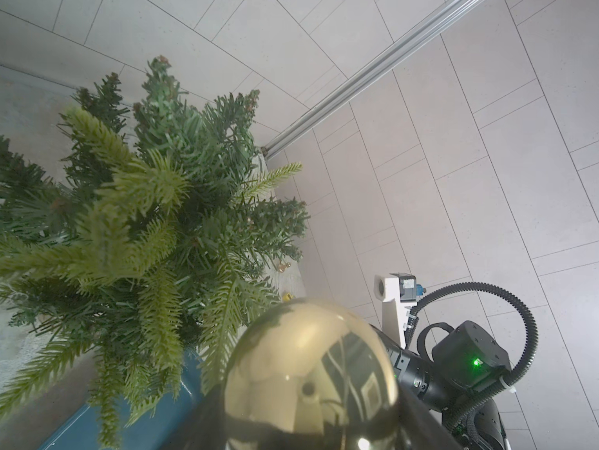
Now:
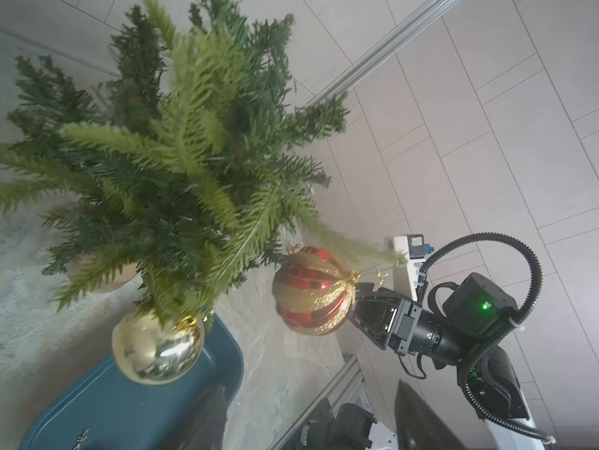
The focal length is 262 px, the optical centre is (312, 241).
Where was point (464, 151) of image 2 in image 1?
[459, 175]
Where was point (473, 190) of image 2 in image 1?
[467, 216]
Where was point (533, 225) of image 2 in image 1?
[527, 255]
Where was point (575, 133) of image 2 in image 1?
[573, 164]
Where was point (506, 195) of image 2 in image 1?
[500, 223]
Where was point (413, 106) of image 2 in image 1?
[409, 126]
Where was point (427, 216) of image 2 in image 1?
[420, 239]
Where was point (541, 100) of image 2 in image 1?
[539, 128]
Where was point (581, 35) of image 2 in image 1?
[583, 63]
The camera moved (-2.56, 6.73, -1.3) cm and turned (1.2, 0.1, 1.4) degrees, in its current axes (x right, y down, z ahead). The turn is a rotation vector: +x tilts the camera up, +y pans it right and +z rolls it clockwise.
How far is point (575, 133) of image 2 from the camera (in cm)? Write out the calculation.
In image 1: (573, 164)
Lens distortion: small, but non-square pixels can throw off triangulation
Estimated depth ≈ 56.9 cm
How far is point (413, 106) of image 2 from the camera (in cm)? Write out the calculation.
In image 1: (409, 126)
Lens distortion: small, but non-square pixels can throw off triangulation
Estimated depth ≈ 71.1 cm
